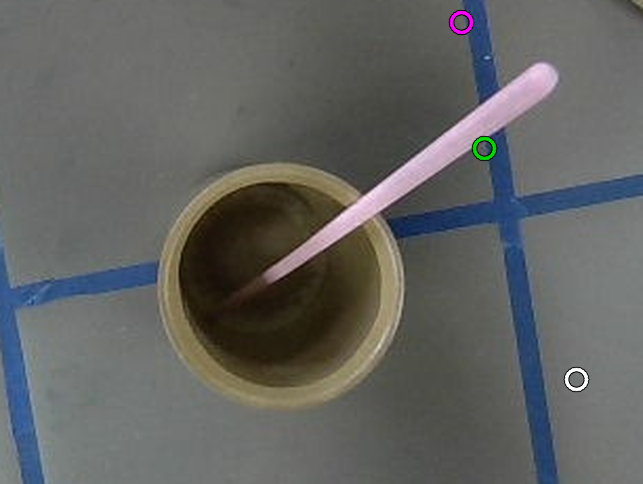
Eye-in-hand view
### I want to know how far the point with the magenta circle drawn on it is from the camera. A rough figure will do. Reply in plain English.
About 460 mm from the camera.

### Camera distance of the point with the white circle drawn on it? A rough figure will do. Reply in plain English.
Close to 480 mm.

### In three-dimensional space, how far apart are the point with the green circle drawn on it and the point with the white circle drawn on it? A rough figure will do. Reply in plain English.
Roughly 118 mm.

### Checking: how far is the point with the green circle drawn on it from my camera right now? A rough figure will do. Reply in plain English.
The point with the green circle drawn on it sits about 465 mm away.

